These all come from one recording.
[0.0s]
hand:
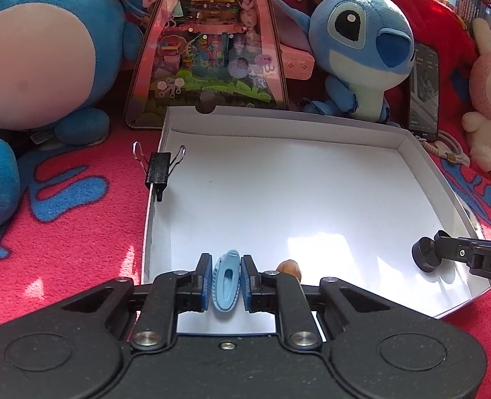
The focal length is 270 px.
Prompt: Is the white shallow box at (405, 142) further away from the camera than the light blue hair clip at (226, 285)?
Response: yes

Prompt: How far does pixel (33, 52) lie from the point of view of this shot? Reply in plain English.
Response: Measured from the camera, pixel (33, 52) is 5.5 inches away.

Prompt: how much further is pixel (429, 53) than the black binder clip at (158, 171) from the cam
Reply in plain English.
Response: The depth of pixel (429, 53) minus the depth of the black binder clip at (158, 171) comes out to 5.5 inches.

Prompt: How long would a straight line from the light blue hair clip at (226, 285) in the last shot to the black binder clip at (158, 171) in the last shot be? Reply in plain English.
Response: The distance of the light blue hair clip at (226, 285) in the last shot from the black binder clip at (158, 171) in the last shot is about 3.5 inches.

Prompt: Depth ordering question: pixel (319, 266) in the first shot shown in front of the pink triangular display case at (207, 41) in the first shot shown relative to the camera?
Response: yes

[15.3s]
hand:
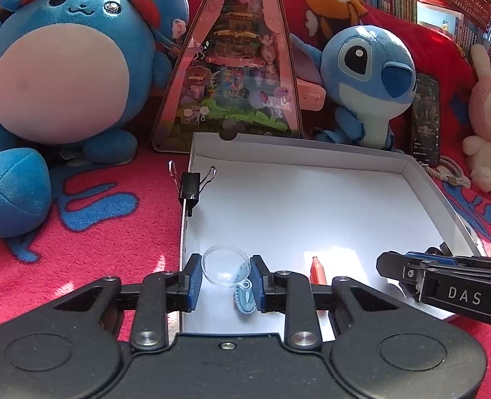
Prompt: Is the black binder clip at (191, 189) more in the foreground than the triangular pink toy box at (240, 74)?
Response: yes

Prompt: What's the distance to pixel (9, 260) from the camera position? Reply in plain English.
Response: From where the picture was taken, pixel (9, 260) is about 5.9 inches away.

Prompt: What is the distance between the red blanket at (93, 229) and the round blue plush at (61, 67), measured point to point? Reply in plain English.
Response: A straight line from the red blanket at (93, 229) to the round blue plush at (61, 67) would be 5.7 inches long.

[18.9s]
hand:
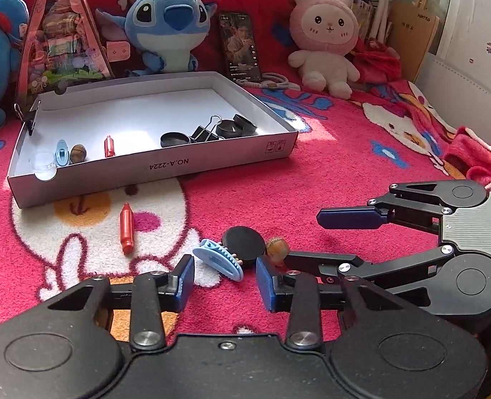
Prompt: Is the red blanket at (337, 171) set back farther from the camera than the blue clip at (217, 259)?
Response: yes

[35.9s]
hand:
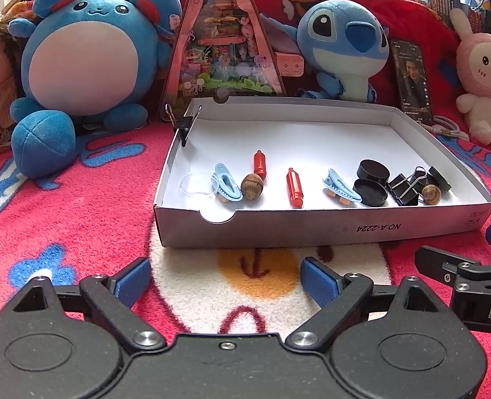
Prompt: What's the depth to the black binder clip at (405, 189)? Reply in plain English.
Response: Relative to the camera, the black binder clip at (405, 189) sits at a depth of 8.4 inches.

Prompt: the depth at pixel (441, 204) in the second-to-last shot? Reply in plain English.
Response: Pixel (441, 204) in the second-to-last shot appears at a camera distance of 6.1 inches.

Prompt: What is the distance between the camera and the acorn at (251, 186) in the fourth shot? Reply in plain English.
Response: The depth of the acorn at (251, 186) in the fourth shot is 7.9 inches.

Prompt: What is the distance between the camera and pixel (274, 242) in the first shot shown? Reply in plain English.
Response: Pixel (274, 242) in the first shot shown lies at roughly 7.7 inches from the camera.

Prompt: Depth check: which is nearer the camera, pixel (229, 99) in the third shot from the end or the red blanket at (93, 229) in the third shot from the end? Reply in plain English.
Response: Out of pixel (229, 99) in the third shot from the end and the red blanket at (93, 229) in the third shot from the end, closest to the camera is the red blanket at (93, 229) in the third shot from the end.

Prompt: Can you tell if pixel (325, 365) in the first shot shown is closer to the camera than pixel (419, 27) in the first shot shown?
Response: yes

